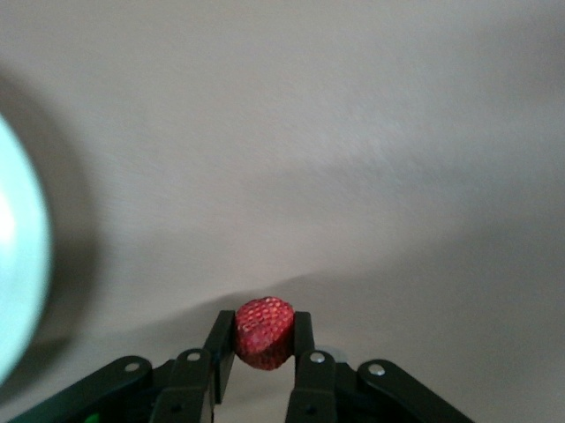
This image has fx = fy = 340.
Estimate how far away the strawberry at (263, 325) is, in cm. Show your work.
Real size ≈ 3.0 cm
Edges: (261, 369), (266, 297)
Size in the image = √((266 - 261)² + (369 - 297)²) = 72 px
Depth = focal length × real size / size in the image = 340 × 3.0 / 72 = 14.2 cm
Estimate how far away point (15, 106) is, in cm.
16.7
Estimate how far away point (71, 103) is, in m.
0.170
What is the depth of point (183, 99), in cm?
17.7
